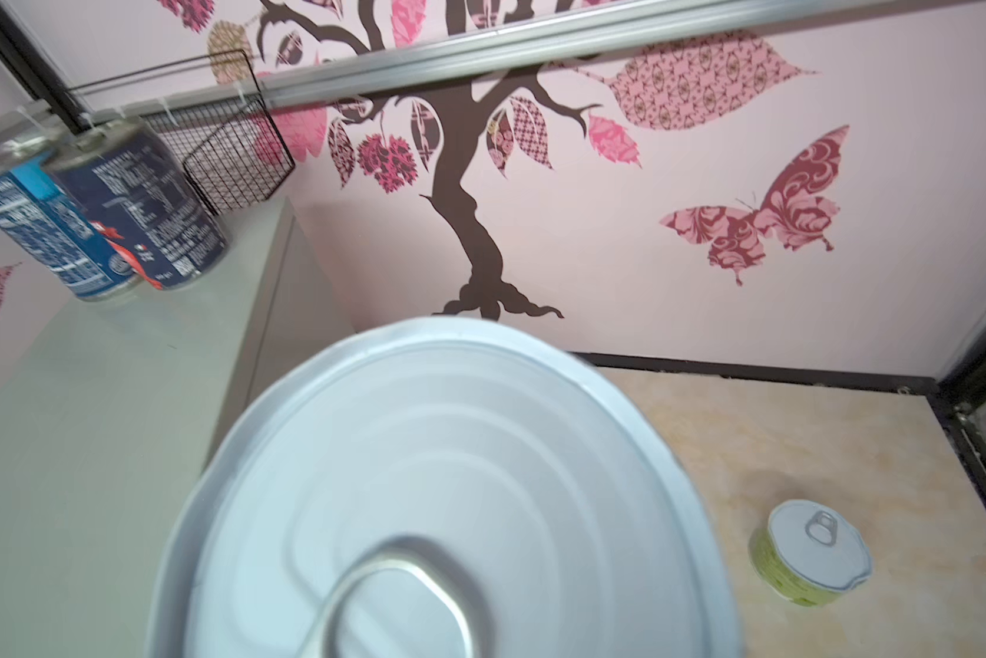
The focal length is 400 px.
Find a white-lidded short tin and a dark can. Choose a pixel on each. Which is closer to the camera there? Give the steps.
White-lidded short tin: at (811, 556), depth: about 36.2 cm
Dark can: at (116, 170), depth: about 28.1 cm
Depths: 28.1 < 36.2
Closer to the camera: dark can
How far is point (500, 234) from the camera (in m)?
0.575
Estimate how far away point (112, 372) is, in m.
0.286
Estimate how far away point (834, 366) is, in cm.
55.3
